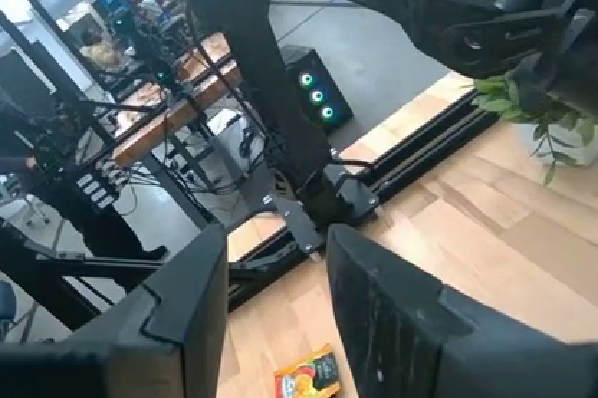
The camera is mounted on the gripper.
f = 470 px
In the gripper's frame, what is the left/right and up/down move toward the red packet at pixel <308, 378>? right by 6.3 centimetres, down by 32.5 centimetres
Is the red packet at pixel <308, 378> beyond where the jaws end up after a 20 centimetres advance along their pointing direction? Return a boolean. true
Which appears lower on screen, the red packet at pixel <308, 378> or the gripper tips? the red packet at pixel <308, 378>
